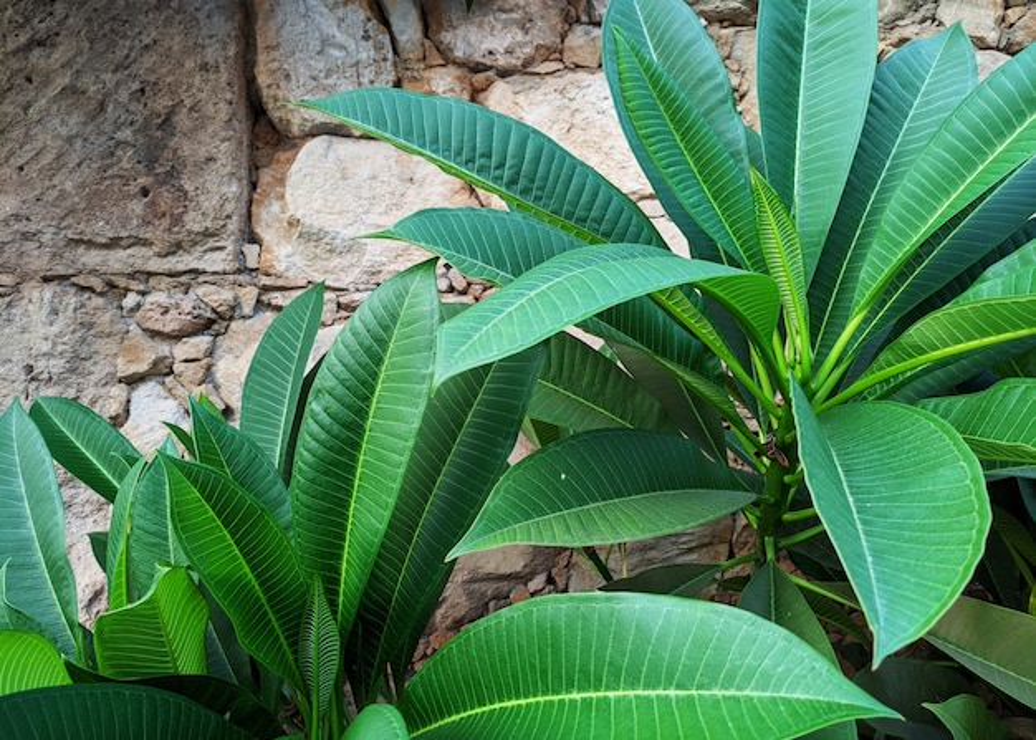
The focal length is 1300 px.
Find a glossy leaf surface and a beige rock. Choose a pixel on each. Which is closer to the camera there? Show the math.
Glossy leaf surface: pixel (606, 494), depth ≈ 100.5 cm
Beige rock: pixel (346, 211), depth ≈ 157.7 cm
Depths: 100.5 < 157.7
Closer to the camera: glossy leaf surface
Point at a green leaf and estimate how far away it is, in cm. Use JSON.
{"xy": [361, 434], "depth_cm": 97.7}
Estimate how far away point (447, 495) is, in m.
1.056
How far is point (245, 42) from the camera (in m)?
1.593
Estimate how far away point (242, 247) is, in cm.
159.3
